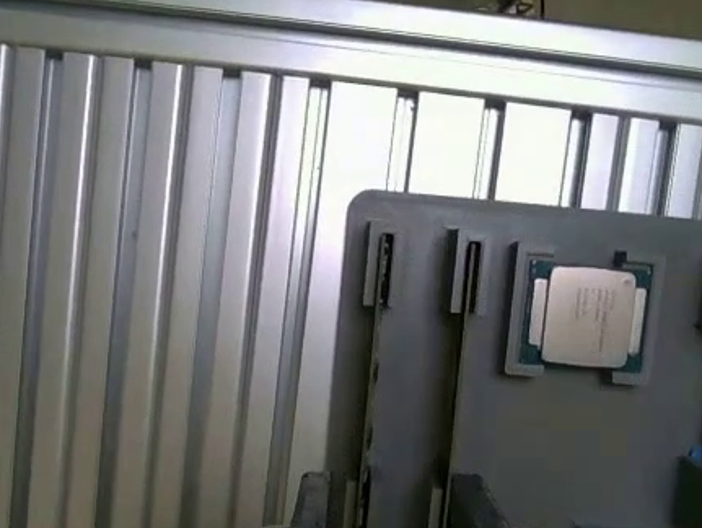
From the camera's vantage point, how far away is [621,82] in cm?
29.9

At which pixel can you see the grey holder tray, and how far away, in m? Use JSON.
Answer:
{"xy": [552, 447], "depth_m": 0.288}

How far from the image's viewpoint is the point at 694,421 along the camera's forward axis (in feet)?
0.951

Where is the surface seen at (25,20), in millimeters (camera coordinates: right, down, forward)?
(-146, -109, 290)

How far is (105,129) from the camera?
29.3cm

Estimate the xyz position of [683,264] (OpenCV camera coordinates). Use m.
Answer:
(0.149, 0.001, 0.290)

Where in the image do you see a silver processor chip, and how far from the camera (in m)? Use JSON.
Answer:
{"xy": [587, 316], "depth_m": 0.275}

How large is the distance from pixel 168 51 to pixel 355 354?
0.527 feet

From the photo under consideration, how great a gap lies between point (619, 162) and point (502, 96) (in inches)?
2.44

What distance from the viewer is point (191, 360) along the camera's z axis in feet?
0.964

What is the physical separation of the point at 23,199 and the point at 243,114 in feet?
0.354

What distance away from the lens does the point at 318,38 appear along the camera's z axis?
300 mm

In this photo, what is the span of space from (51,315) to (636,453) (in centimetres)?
27.6

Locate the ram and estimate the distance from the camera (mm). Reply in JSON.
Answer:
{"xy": [373, 391], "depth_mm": 281}

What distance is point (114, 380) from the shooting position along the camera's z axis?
11.57 inches

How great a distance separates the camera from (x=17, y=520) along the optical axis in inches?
11.51

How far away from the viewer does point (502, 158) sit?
0.972 ft
